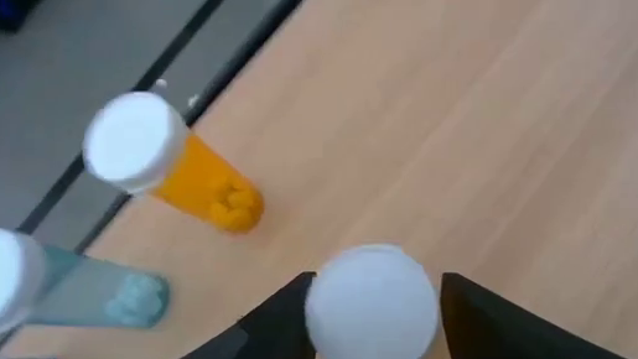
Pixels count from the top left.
**Is the gripper lined up with the orange bottle seen at x=181, y=173 to within 0.03 m?**
No.

**The pale blue bottle seen at x=46, y=291 is the target. How far do I shift sideways and vertically to align? No need to be exact. Answer in a sentence.**
Lining up the fingers on the pale blue bottle seen at x=46, y=291 means moving them 0.09 m left and 0.00 m up.

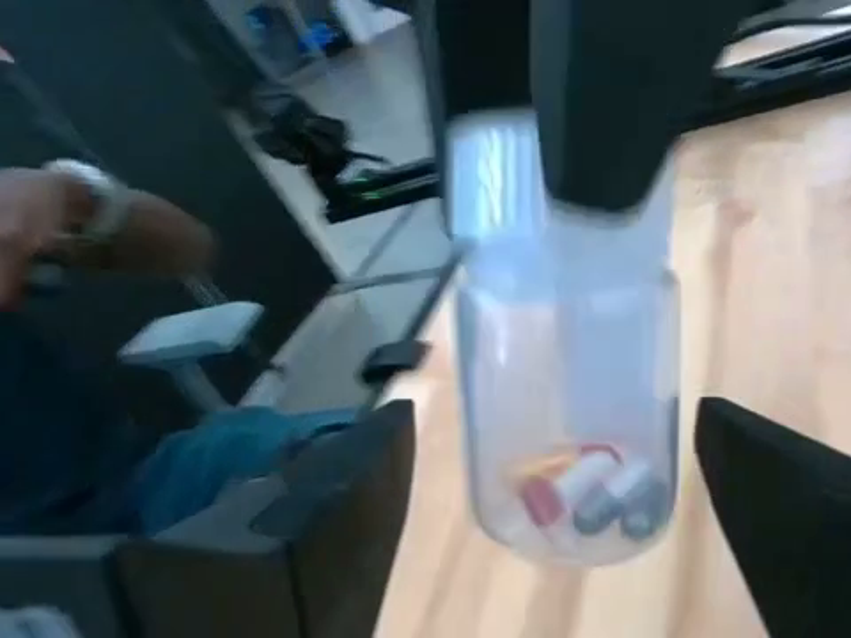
**The pale cap seen at x=493, y=160 is the target. How far do I shift sideways and vertically to align? No need to be exact. Answer in a sentence.**
Lining up the fingers on the pale cap seen at x=493, y=160 means moving them 0.01 m left and 0.05 m up.

